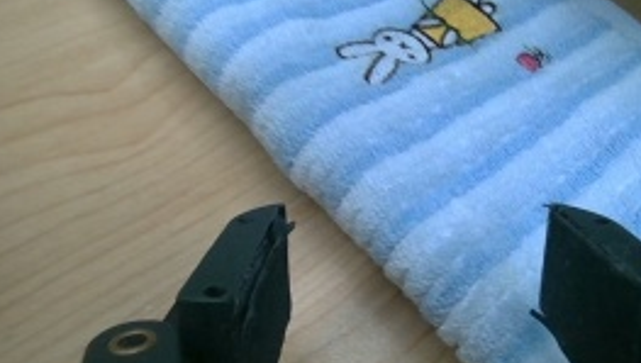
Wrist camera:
distance camera to the towel @ (525, 130): 14.7 cm.
real distance the towel @ (525, 130) to the spot at (125, 123): 12.0 cm.
estimated 3D distance, the spot at (271, 276) to the spot at (464, 342): 5.6 cm.
camera range to the spot at (125, 123): 16.9 cm.
true distance the spot at (422, 93) to the spot at (164, 361): 11.2 cm.
the spot at (405, 305) camera depth: 13.5 cm.
